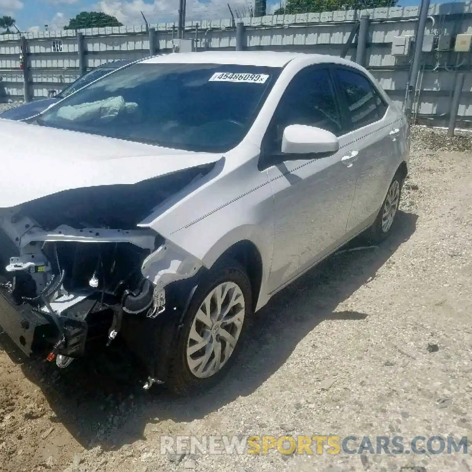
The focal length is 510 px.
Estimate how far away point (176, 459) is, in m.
2.39
